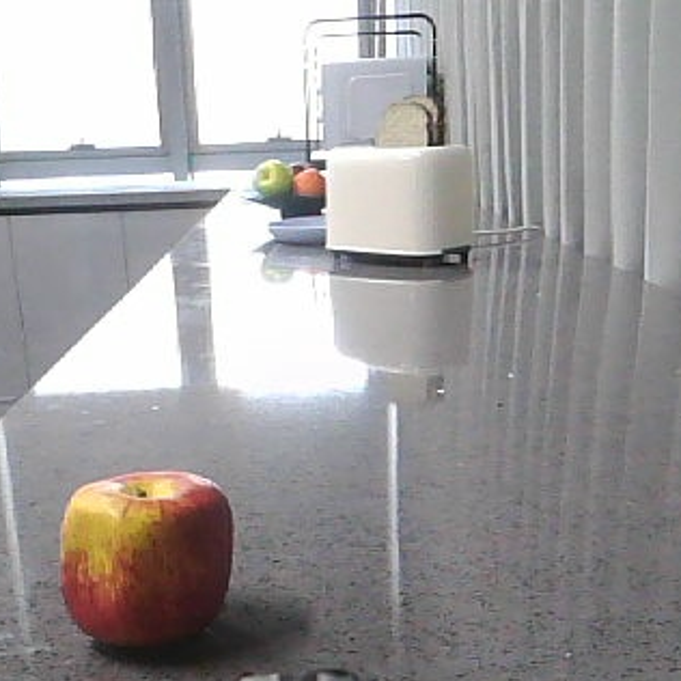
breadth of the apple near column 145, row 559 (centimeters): 7
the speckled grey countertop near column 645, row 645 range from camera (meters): 0.43
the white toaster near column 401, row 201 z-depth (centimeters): 164
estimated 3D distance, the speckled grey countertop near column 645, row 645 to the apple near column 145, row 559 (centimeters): 20
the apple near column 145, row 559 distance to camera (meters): 0.42
